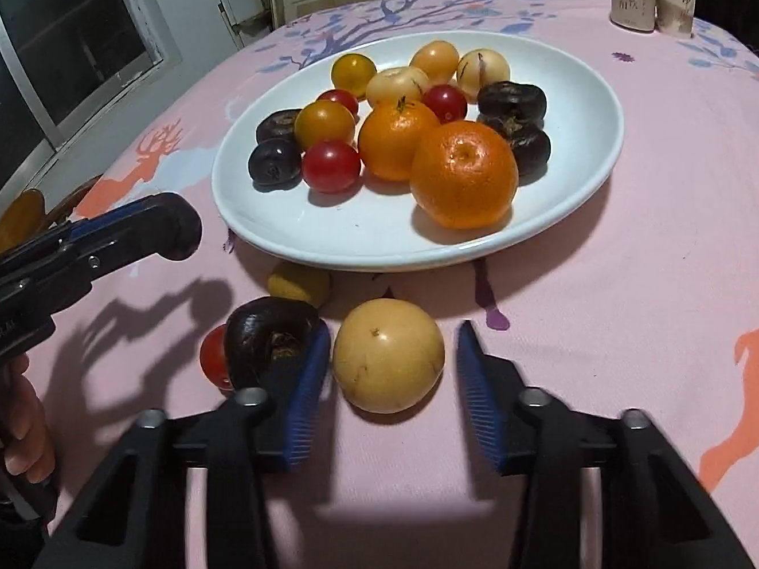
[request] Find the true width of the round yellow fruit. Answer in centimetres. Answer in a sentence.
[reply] Measured across, the round yellow fruit comes to 3.7 cm.
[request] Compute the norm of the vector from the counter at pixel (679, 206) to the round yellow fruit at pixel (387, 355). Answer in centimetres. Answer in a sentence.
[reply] The counter and the round yellow fruit sit about 17.6 cm from each other.
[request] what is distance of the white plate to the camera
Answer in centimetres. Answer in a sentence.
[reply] From the viewpoint of this photo, the white plate is 12.1 cm away.
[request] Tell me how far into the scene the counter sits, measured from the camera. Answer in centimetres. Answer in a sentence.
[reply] The photo places the counter at a depth of 14.9 cm.
